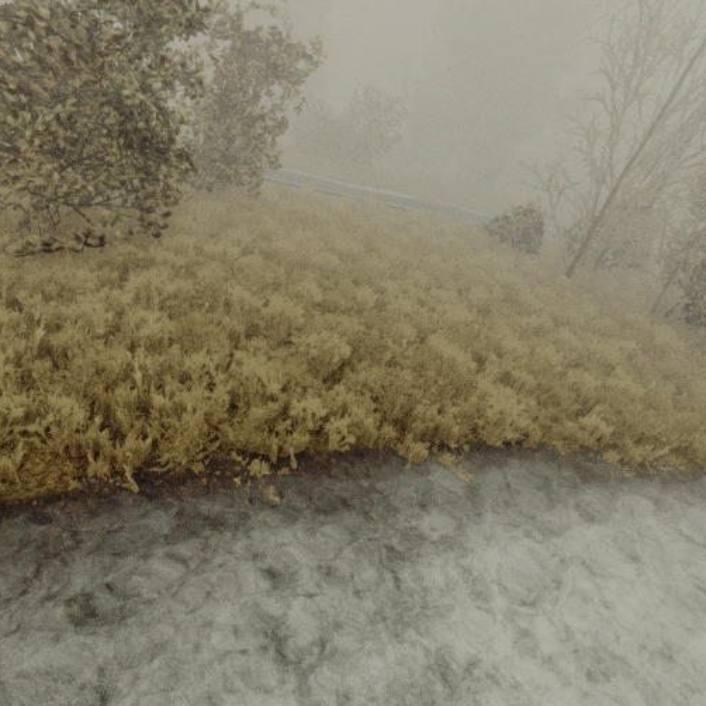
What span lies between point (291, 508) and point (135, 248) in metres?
5.45

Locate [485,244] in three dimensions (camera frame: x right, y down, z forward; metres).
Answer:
(5.10, -4.26, 17.19)

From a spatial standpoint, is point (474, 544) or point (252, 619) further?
point (474, 544)

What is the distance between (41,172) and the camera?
586 cm

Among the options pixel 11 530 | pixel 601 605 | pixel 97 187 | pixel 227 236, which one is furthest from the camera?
pixel 227 236

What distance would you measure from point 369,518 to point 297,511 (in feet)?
2.34

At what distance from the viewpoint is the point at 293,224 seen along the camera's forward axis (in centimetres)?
1131

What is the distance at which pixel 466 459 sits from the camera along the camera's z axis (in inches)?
224

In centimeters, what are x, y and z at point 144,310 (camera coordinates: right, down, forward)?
(-284, -60, 601)

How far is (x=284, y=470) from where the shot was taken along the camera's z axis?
181 inches

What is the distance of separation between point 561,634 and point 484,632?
2.42 feet

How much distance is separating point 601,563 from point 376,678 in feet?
9.49

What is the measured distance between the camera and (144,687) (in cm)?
297

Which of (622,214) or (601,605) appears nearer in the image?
(601,605)

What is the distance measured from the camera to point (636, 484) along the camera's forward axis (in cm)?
631

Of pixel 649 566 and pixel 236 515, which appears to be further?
pixel 649 566

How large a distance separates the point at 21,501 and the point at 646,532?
6.46 m

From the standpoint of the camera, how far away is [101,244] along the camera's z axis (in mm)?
6345

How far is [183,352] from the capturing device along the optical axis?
5.23 meters

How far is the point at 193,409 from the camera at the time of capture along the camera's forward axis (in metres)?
4.68

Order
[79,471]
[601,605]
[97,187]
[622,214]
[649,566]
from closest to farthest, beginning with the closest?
[79,471]
[601,605]
[649,566]
[97,187]
[622,214]
